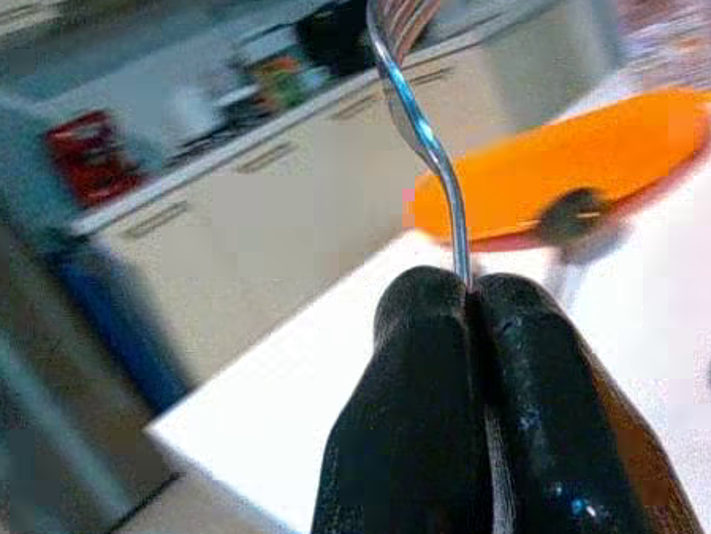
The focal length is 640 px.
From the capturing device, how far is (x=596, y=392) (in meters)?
0.066

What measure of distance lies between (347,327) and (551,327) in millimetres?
316

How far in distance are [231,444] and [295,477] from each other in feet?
0.205

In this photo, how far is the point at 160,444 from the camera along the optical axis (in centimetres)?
38.3

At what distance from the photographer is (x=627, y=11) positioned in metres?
0.463

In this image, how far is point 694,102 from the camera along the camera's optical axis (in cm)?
42.2

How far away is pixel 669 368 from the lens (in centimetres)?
22.3

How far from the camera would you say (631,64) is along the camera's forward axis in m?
0.483

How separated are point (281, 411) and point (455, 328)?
0.274 m

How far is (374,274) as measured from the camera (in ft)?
1.454

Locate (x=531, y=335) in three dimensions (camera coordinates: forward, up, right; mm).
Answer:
(74, -8, 21)

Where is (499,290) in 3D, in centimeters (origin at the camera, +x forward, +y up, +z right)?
(9.0, -0.3, 2.1)

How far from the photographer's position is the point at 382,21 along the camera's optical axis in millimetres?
121
